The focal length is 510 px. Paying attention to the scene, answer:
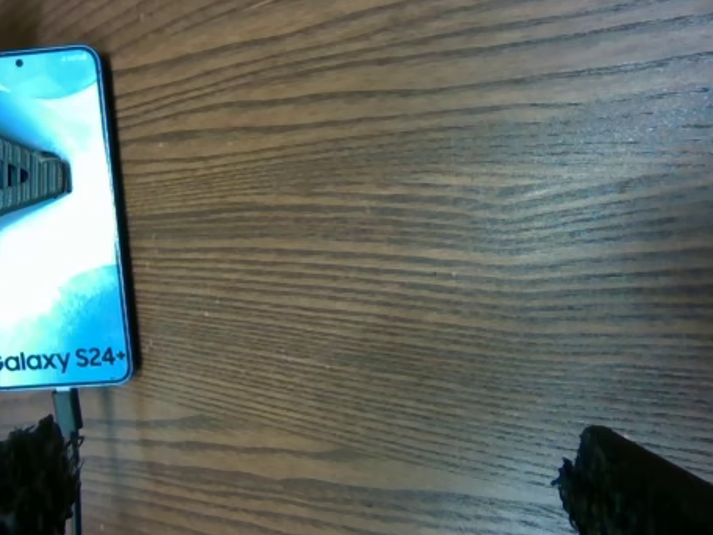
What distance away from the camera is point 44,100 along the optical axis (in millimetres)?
228

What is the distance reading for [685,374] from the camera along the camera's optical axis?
131mm

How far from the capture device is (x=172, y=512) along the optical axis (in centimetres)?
24.8

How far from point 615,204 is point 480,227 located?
3.6cm

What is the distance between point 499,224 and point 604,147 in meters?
0.033

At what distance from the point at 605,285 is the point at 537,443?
0.168ft

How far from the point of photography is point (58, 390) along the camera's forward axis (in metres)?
0.249

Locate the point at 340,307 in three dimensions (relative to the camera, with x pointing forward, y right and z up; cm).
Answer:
(18.2, -0.6, -1.4)

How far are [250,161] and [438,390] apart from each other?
0.355 feet

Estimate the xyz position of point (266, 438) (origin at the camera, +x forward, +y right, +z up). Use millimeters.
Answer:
(208, -37, -71)

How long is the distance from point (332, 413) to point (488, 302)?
0.074 m

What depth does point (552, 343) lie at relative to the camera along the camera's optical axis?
0.146 metres

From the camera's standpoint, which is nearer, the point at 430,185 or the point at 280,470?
the point at 430,185

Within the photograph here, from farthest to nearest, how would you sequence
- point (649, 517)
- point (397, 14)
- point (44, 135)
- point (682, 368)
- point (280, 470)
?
point (44, 135), point (280, 470), point (397, 14), point (682, 368), point (649, 517)

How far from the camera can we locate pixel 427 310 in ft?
0.540

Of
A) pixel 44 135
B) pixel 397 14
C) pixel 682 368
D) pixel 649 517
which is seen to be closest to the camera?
pixel 649 517

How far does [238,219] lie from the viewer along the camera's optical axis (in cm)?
20.1

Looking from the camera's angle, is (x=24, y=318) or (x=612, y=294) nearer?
(x=612, y=294)

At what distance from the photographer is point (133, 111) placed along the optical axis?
0.224 meters

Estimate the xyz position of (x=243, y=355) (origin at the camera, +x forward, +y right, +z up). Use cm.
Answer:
(20.9, -4.7, -3.7)

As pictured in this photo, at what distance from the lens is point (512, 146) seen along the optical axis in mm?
145

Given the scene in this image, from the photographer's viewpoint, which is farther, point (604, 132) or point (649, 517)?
point (604, 132)

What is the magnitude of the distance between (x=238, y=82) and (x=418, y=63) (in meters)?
0.074
